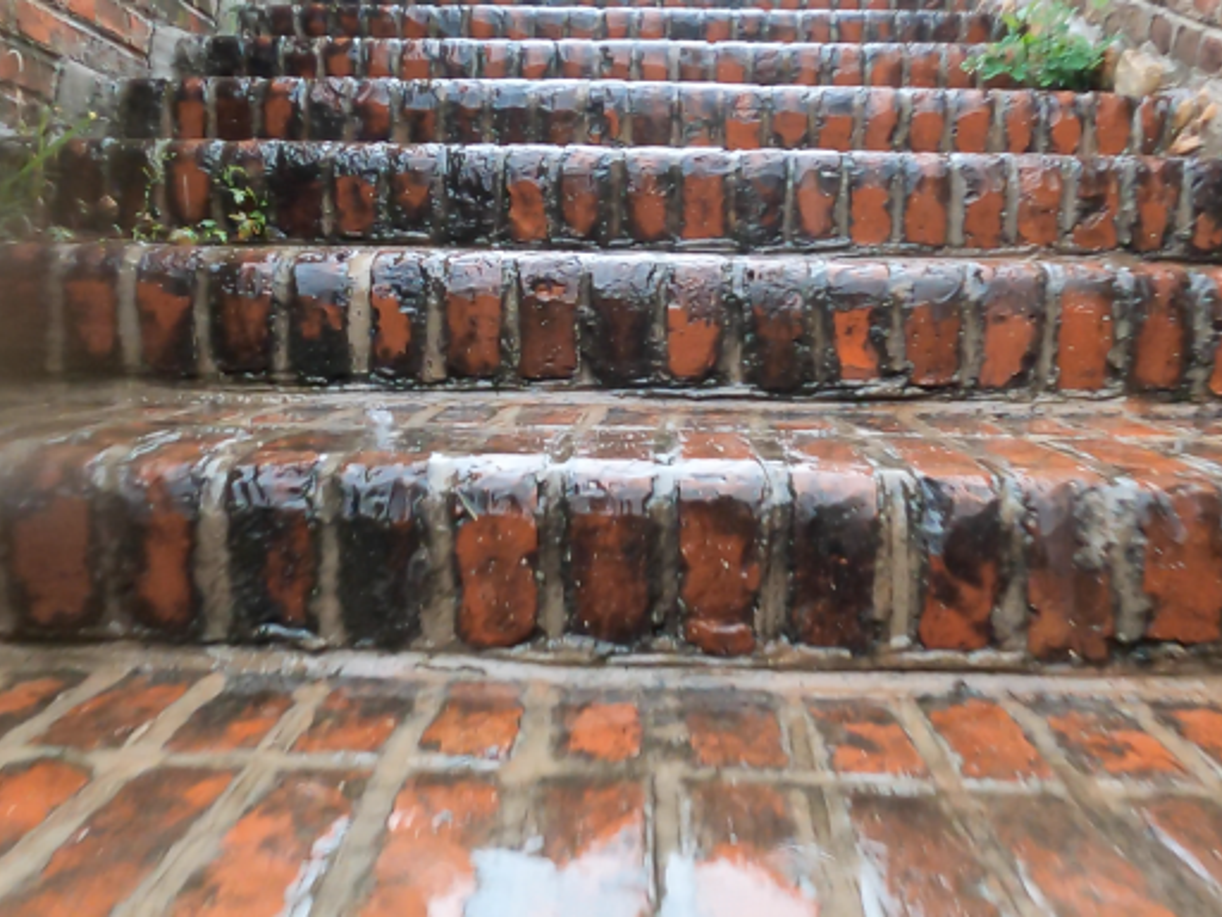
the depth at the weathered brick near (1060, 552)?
60.1 centimeters.
